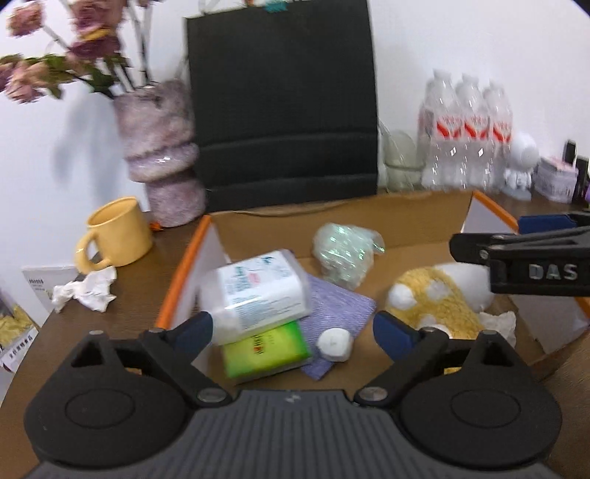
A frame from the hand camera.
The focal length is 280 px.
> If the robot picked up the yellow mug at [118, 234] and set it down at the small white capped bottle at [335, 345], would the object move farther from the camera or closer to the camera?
closer
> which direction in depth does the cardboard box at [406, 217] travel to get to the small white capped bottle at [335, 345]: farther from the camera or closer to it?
closer
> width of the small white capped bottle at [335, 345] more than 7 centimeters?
no
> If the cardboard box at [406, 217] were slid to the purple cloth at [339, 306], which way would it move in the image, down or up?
down
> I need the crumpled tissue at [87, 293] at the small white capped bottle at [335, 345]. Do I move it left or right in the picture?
right
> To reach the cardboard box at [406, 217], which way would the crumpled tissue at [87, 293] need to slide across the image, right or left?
right
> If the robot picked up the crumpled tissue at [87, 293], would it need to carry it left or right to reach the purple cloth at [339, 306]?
right
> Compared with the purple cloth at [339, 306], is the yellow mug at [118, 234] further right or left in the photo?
left
